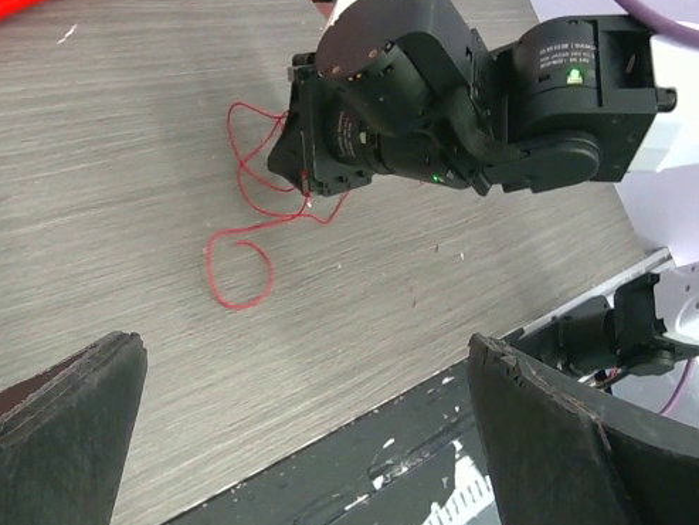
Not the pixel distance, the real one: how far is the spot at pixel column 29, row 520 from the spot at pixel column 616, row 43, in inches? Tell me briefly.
Approximately 12.4 in.
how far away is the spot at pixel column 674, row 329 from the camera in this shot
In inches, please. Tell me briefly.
Around 19.9 in.
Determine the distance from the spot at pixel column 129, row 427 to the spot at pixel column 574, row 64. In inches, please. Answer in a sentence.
My estimate is 10.2 in.
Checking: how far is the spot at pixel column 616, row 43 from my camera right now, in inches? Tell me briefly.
Depth: 11.3 in.
